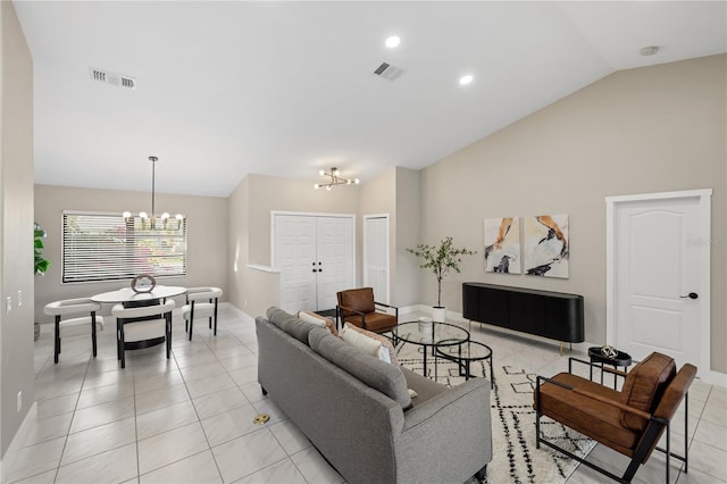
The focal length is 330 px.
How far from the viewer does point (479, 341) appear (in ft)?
15.8

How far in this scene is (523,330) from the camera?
464 cm

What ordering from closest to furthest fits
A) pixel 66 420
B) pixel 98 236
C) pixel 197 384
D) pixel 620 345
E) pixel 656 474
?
pixel 656 474, pixel 66 420, pixel 197 384, pixel 620 345, pixel 98 236

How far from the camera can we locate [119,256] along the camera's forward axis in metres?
5.98

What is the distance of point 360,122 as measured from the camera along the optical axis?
4.62 metres

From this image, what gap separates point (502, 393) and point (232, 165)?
16.7 feet

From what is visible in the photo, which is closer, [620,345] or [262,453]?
[262,453]

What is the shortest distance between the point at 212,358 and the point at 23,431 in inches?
71.2

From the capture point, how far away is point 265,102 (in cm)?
389

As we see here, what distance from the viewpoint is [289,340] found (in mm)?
2619

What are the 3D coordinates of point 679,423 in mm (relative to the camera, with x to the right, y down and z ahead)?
(2620, 1500, 2703)

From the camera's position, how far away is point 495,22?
3.08 metres

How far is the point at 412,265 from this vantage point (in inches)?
259

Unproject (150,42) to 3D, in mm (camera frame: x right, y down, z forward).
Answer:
(-1835, -1718, 2812)

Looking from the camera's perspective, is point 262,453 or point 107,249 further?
point 107,249

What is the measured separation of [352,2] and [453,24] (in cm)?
100

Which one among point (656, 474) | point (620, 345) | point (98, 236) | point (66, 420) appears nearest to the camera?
point (656, 474)

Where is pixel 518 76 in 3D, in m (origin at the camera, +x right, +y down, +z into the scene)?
(1.88, -2.00, 3.95)

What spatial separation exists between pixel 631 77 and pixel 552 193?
5.19 ft

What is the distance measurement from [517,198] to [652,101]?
1880 millimetres

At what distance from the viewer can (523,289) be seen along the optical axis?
16.1 ft

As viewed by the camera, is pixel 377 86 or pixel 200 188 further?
pixel 200 188

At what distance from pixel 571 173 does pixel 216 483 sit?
5148 mm
